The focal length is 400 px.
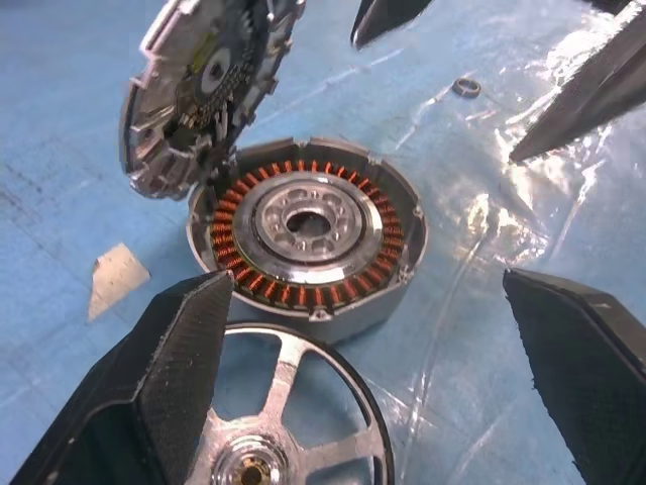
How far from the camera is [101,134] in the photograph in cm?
22.1

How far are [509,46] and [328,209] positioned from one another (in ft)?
0.969

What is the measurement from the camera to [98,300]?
159mm

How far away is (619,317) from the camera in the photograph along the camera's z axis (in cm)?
6.9

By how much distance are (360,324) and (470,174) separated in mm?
132

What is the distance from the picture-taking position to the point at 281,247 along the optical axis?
15.1 centimetres

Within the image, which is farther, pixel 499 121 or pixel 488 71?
pixel 488 71

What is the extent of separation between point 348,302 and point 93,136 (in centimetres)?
17.7

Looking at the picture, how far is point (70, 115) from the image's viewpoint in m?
0.228

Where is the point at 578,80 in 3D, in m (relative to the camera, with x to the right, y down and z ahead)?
(0.068, -0.044, 0.104)

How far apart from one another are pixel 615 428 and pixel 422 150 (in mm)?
200

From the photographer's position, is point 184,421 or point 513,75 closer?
point 184,421

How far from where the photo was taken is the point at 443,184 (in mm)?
225

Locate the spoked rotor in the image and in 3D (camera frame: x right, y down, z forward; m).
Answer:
[282,428], at (-0.012, 0.051, 0.110)

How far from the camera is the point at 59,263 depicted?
0.550ft

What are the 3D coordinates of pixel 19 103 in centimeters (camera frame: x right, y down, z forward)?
(-17.9, -8.3, 23.1)

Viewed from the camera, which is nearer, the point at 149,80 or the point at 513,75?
the point at 149,80

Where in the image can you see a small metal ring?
[466,87]

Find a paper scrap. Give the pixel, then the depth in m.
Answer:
(116, 278), 0.166 m

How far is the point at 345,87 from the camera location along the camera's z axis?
279 mm
